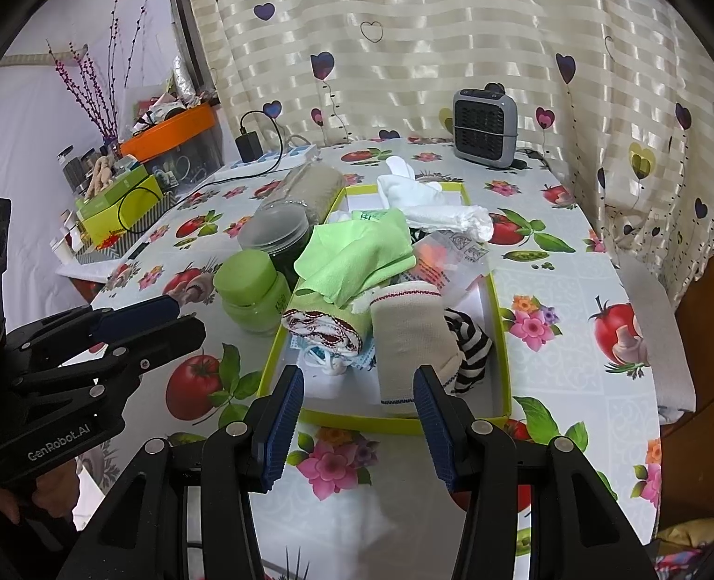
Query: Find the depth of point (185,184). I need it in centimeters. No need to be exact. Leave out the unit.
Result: 64
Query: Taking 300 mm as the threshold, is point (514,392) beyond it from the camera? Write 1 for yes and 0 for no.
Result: 0
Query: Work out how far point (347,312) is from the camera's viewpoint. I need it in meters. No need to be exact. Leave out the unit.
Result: 0.17
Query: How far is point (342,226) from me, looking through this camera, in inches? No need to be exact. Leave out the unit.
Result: 8
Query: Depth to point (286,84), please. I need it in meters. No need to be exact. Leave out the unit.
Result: 0.52
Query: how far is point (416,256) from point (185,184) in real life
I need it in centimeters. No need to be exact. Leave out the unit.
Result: 72
